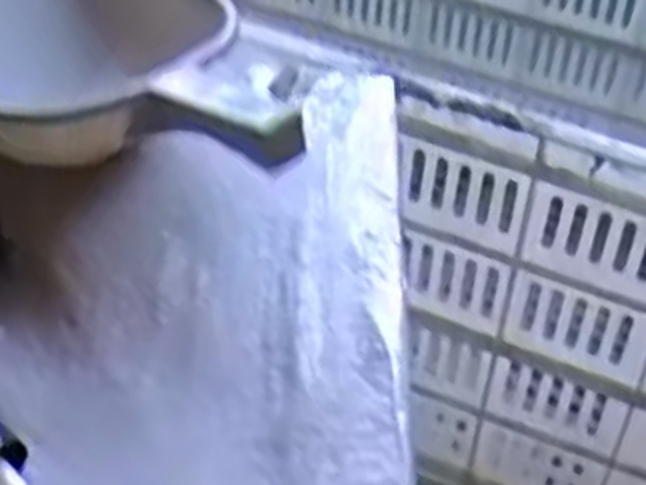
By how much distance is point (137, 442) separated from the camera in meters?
0.487

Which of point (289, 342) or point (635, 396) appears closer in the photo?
point (289, 342)

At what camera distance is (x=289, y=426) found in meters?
0.500

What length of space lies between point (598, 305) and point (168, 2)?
350mm

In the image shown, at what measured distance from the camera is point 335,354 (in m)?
0.532

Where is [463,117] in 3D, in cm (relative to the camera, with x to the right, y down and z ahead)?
(8.8, -7.8, 71.1)

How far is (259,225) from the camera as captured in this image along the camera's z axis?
596mm

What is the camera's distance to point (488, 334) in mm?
834

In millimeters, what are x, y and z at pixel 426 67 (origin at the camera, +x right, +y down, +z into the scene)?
(116, -196, 1274)

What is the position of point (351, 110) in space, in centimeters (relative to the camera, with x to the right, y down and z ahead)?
(1.7, -7.8, 67.4)

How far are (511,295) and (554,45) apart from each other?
44.7 cm

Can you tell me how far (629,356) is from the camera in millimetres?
790

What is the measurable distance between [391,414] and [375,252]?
0.103 metres

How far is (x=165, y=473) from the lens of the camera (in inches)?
18.80

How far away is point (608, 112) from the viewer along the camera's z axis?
1234mm

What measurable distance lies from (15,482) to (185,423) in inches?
3.06

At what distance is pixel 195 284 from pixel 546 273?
0.305 metres

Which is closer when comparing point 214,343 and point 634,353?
point 214,343

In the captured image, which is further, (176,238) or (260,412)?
(176,238)

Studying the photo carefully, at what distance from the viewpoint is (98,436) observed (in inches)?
19.25

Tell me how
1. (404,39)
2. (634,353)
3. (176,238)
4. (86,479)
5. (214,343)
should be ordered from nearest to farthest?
(86,479), (214,343), (176,238), (634,353), (404,39)

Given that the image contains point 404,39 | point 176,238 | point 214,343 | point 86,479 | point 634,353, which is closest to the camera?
point 86,479

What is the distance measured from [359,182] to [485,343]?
0.798 ft
